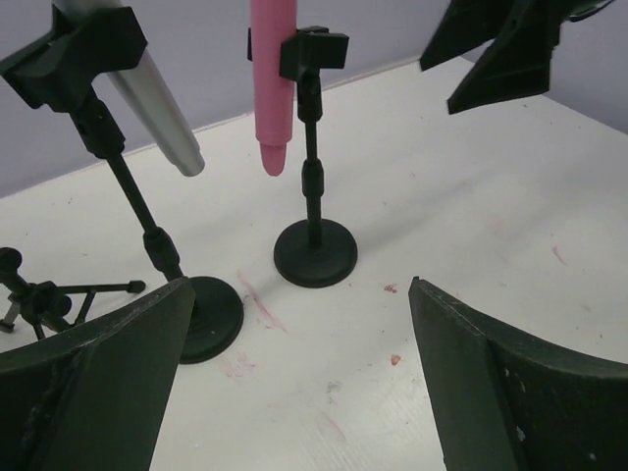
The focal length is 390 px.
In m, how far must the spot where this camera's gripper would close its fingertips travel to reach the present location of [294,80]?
0.20

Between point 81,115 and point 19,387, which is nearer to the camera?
point 19,387

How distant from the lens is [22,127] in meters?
0.57

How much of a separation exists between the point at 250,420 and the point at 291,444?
4.6 cm

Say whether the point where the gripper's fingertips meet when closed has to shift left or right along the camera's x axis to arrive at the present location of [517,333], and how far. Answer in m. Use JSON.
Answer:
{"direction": "right", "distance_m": 0.055}

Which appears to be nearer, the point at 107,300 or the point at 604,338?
the point at 604,338

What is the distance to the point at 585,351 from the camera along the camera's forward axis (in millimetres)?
411

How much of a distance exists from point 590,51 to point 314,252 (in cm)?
67.0

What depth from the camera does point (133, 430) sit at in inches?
4.03

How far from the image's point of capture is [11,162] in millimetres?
597

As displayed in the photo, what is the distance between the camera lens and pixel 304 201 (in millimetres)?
582

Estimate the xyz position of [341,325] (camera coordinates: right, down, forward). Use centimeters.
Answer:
(2.9, 9.7, 44.0)

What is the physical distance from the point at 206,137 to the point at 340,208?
1.008 feet

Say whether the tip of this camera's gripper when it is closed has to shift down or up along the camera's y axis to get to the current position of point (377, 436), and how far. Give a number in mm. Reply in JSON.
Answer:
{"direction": "down", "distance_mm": 167}

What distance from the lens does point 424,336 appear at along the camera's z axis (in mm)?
131

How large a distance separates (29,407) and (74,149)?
0.70 metres

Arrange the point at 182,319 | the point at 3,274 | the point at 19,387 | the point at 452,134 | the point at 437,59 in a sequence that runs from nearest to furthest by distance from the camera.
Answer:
the point at 19,387, the point at 182,319, the point at 3,274, the point at 437,59, the point at 452,134

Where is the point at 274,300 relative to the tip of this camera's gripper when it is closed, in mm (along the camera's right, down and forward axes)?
(-45, 55, 316)

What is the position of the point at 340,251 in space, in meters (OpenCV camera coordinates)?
(0.031, 0.015, 0.495)

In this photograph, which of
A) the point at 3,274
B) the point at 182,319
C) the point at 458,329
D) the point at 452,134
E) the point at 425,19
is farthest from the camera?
the point at 425,19

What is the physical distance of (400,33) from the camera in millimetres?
865

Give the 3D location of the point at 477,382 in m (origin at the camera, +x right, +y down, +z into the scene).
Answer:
(0.037, 0.033, 0.089)

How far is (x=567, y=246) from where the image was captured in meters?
0.51

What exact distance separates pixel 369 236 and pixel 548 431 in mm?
470

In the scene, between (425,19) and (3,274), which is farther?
(425,19)

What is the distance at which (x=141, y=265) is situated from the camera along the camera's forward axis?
507 millimetres

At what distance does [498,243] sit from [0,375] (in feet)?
1.78
